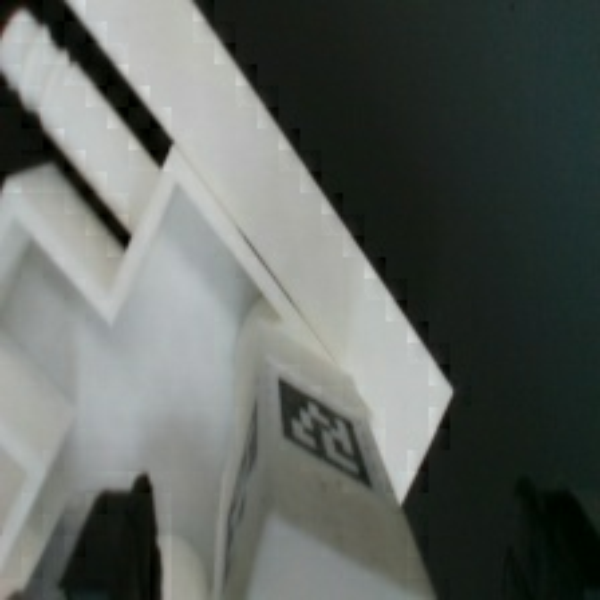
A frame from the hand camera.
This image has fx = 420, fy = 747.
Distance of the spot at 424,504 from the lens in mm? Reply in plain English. The spot at 424,504 sits 179 millimeters from the camera.
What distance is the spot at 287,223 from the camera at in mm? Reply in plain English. The distance from the camera to the spot at 287,223 is 124 millimeters.
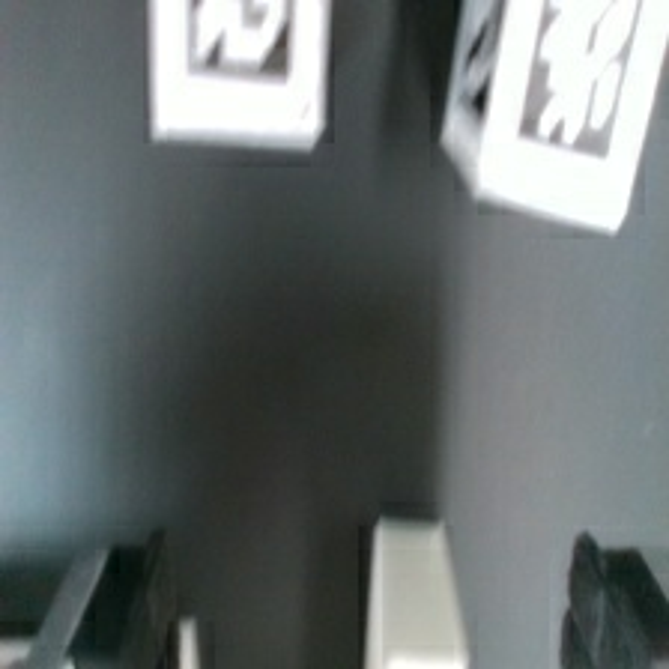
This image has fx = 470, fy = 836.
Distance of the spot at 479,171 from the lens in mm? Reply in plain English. The spot at 479,171 sits 94 millimeters from the camera.
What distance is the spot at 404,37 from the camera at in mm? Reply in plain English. The distance from the camera to the spot at 404,37 is 116 millimeters.
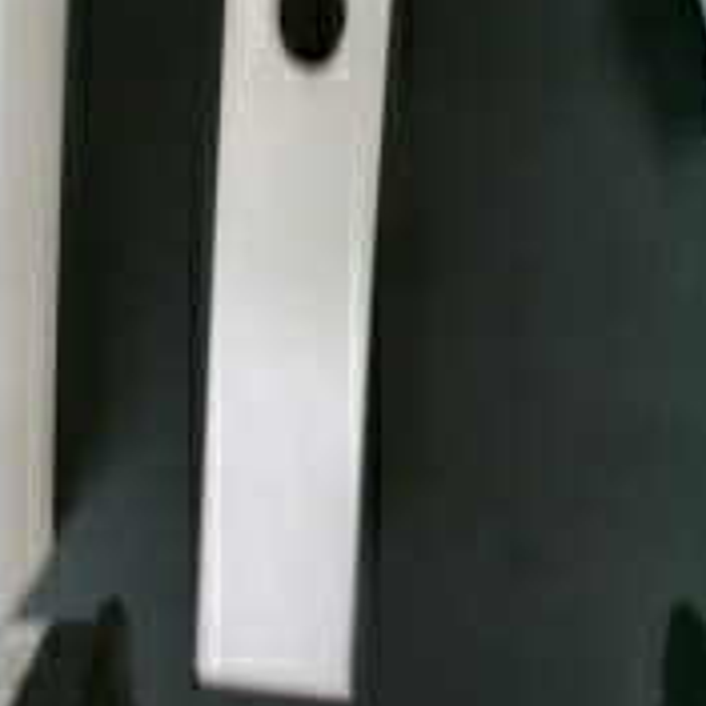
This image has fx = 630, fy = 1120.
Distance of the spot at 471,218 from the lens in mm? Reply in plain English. The spot at 471,218 sits 151 millimeters from the camera.
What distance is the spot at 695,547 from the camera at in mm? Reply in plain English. The distance from the camera to the spot at 695,547 is 163 millimeters.
